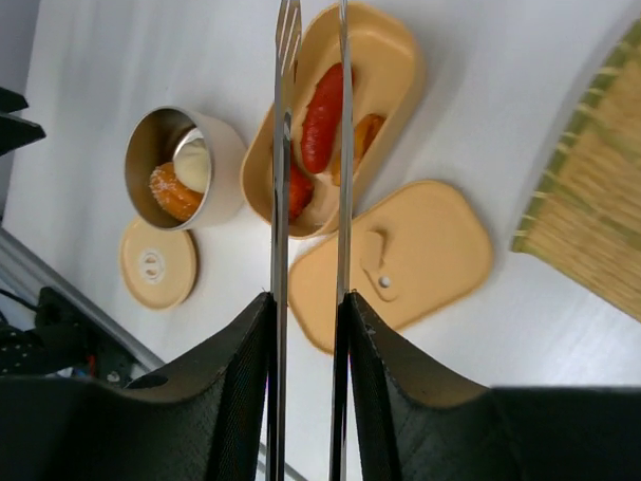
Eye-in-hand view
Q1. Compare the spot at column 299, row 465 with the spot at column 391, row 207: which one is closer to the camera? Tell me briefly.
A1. I'd say the spot at column 391, row 207.

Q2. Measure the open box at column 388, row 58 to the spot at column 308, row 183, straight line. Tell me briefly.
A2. I get 0.123 m.

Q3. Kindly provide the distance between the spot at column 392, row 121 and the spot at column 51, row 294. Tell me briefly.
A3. Close to 0.536 m.

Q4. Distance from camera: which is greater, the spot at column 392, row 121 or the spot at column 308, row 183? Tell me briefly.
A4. The spot at column 308, row 183 sits farther back.

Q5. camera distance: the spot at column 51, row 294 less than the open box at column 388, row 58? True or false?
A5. false

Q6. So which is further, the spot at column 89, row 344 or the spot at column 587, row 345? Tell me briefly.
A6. The farther one is the spot at column 89, row 344.

